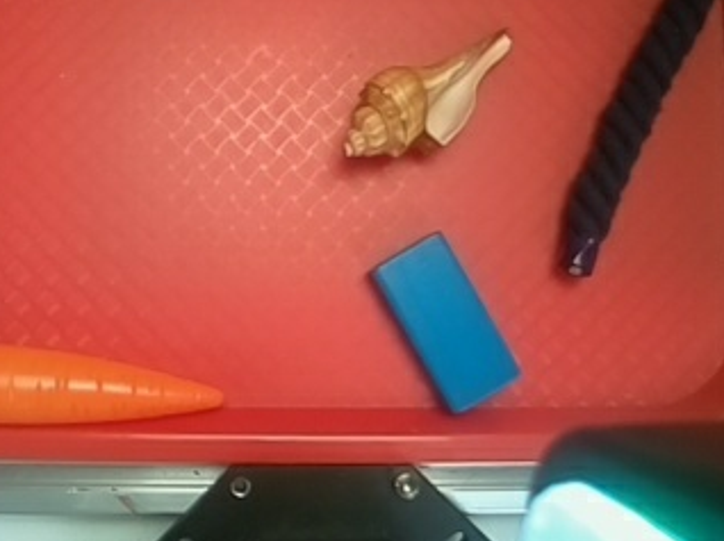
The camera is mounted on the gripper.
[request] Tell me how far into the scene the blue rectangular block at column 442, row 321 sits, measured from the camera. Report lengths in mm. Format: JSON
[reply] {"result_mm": 285}
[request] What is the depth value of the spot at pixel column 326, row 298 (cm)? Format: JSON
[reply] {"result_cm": 28.8}
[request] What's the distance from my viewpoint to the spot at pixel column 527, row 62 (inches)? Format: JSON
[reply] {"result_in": 12.1}
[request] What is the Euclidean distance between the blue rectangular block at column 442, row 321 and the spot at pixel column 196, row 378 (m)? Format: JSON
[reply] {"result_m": 0.094}
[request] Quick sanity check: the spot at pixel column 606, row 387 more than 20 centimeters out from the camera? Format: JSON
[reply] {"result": true}
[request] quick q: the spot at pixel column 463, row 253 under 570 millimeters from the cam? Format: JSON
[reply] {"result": true}
